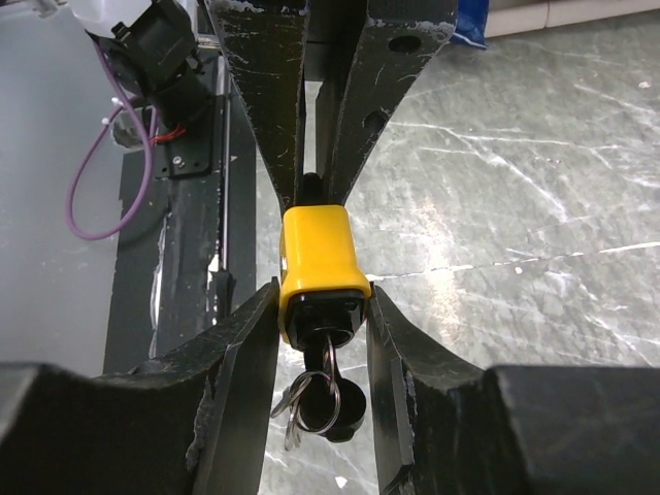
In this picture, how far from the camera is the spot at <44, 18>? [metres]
0.633 m

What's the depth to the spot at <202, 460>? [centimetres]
6.7 cm

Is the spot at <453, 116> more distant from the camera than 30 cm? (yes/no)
yes

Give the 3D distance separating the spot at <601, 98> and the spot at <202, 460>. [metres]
0.515 m

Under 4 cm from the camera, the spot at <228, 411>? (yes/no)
no

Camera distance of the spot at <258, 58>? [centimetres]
10.0 cm

